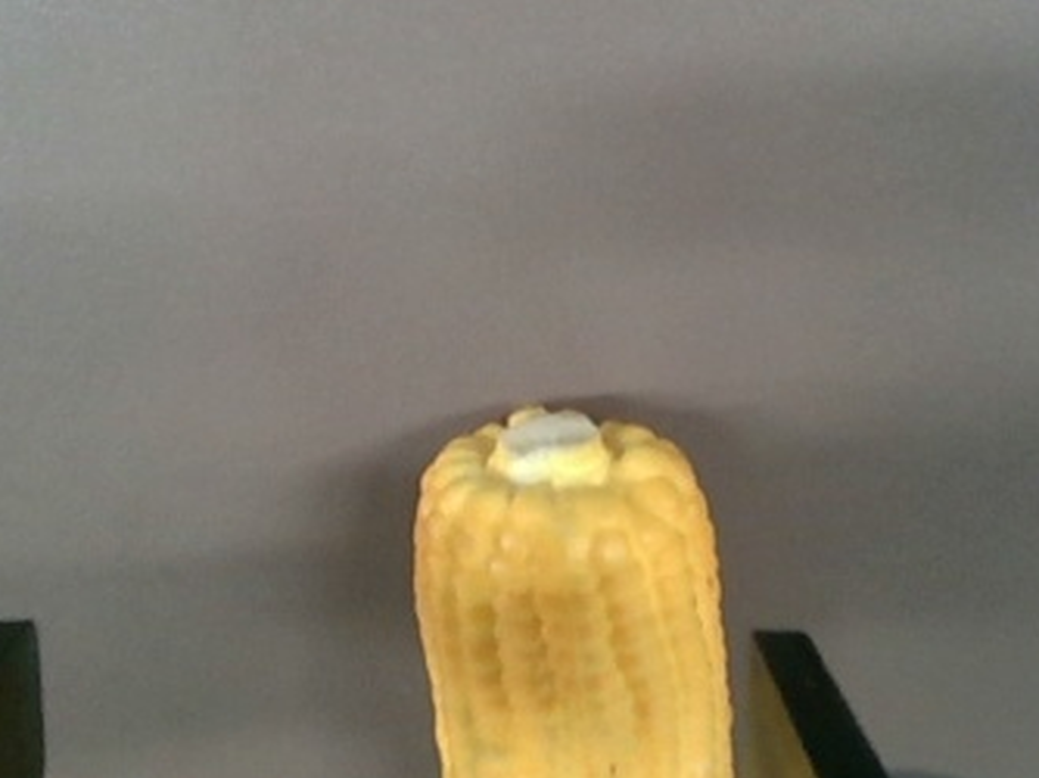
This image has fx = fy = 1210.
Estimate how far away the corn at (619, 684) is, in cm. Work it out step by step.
Real size: about 4.7 cm
Edge pixels: (435, 701), (726, 675)
Size in the image = sqrt((726 - 435)^2 + (701 - 675)^2) = 292 px
Depth = focal length * real size / size in the image = 1210 * 4.7 / 292 = 19.5 cm
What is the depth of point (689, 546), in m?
0.191
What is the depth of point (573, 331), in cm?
22.0
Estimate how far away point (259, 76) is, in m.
0.215
